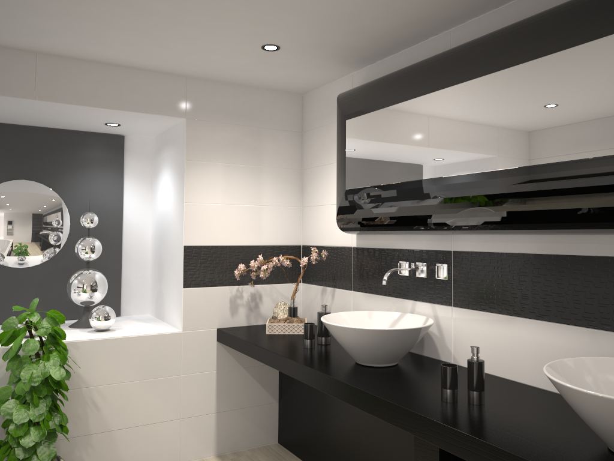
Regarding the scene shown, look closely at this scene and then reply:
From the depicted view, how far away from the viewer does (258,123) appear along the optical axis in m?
3.79

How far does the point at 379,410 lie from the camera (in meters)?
2.07

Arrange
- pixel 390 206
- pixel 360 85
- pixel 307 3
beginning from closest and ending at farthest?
pixel 307 3 < pixel 390 206 < pixel 360 85

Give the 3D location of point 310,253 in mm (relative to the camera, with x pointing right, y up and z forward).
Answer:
(24, -288, 3837)

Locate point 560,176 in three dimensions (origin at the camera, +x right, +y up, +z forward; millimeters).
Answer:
(897, 130, 1877)

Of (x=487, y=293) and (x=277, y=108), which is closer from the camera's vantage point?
(x=487, y=293)

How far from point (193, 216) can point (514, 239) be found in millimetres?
2049

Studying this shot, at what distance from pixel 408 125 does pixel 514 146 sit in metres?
0.64

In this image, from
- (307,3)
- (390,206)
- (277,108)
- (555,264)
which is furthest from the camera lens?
(277,108)

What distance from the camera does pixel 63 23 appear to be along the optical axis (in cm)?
267

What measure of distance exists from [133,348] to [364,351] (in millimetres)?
1589

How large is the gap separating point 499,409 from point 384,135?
1392 millimetres

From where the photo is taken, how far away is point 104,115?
3.45 meters

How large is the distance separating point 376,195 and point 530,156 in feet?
3.08

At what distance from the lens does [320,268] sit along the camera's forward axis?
3.71m

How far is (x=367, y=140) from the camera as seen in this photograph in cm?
285

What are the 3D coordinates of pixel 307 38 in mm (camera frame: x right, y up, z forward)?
(5, 934, 2851)

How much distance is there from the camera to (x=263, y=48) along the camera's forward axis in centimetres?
300

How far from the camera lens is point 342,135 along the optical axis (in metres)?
3.07

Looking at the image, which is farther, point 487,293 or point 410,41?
point 410,41

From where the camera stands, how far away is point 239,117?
372cm

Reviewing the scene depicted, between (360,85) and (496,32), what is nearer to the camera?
(496,32)

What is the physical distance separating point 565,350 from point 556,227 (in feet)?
1.67
